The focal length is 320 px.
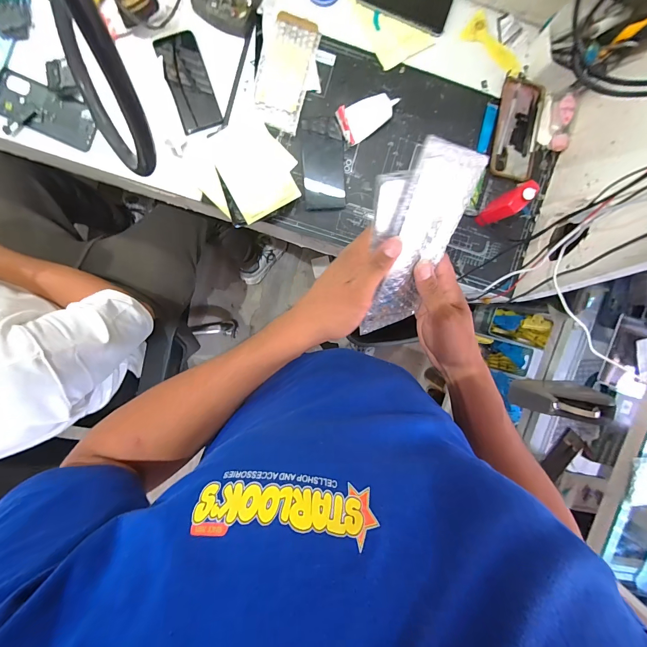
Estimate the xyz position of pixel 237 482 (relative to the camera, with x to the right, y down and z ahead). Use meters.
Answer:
(-0.046, 0.084, 0.171)

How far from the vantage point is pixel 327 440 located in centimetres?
20.8

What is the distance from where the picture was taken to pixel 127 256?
75.8 cm

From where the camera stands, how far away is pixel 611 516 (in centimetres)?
56.3

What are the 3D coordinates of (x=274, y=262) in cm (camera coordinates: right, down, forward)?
(-19.7, -24.5, 130.5)

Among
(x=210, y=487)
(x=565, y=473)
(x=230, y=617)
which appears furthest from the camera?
(x=565, y=473)

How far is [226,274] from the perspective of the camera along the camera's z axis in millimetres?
1312

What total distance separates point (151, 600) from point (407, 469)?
5.66 inches

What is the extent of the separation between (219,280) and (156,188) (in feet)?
2.509

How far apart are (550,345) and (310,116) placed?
0.767 meters

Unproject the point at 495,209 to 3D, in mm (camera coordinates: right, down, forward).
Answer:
(281, -186, 527)

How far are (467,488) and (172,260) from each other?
0.789 metres

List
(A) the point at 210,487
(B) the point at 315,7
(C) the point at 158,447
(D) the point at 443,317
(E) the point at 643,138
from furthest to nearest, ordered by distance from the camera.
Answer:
(B) the point at 315,7 → (E) the point at 643,138 → (D) the point at 443,317 → (C) the point at 158,447 → (A) the point at 210,487

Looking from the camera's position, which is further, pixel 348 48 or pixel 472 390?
pixel 348 48

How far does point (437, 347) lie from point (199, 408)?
0.252 meters

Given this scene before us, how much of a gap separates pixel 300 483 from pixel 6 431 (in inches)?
17.73

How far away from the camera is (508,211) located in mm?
511

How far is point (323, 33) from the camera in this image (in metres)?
0.542

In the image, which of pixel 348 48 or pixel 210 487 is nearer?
pixel 210 487

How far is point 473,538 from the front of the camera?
168 mm

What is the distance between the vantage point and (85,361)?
46.4 centimetres

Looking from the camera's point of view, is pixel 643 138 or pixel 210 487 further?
pixel 643 138

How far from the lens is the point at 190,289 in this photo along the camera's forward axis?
82.9cm
